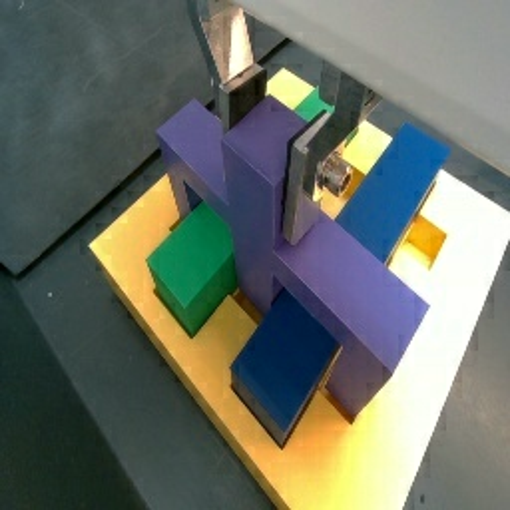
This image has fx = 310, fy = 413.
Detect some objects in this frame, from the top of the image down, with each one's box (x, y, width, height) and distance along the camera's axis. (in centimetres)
- green block: [295, 88, 38, 34]; 25.2 cm
- blue block: [337, 124, 113, 139]; 20.7 cm
- yellow board: [92, 171, 418, 339]; 16.5 cm
- green block: [147, 203, 90, 134]; 18.4 cm
- blue block: [231, 289, 108, 157]; 15.8 cm

